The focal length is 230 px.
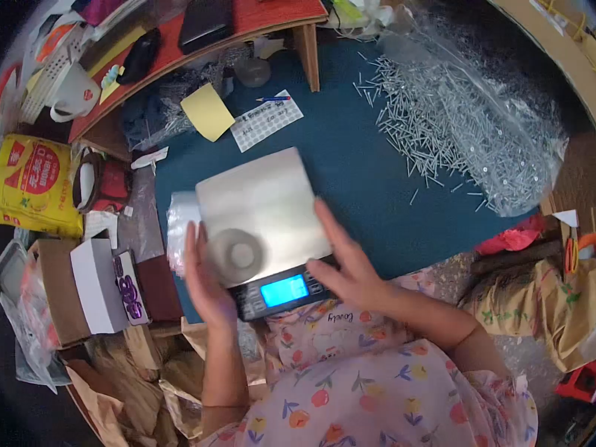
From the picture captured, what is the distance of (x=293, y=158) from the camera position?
309 millimetres

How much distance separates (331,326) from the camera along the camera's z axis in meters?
0.336

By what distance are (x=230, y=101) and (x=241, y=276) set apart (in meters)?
0.333

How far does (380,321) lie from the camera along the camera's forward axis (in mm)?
326

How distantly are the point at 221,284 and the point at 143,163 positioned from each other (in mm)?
335

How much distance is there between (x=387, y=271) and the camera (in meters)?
0.348

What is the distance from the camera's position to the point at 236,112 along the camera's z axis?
392 mm

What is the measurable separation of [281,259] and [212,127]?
0.876ft

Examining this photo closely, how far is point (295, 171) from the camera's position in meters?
0.304

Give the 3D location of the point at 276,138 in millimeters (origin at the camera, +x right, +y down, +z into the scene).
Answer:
(-40, -149, 383)

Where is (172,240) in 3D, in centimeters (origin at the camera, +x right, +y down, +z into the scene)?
(-24.0, 3.2, 38.9)

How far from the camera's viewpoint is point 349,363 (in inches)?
9.32

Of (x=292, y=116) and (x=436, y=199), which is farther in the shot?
(x=292, y=116)

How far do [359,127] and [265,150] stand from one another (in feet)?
0.556

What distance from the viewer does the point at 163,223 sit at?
398mm

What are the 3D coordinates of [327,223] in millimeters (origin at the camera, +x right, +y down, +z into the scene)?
(35, 0, 273)

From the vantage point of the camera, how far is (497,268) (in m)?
0.619

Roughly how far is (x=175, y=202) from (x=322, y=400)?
1.319ft

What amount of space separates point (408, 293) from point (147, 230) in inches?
19.03
